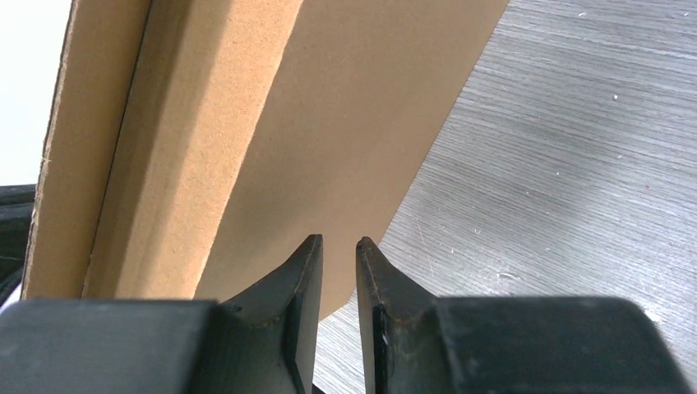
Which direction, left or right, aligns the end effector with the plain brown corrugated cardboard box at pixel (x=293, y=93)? left
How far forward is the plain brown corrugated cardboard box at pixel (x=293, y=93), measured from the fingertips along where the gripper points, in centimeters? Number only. 1.7
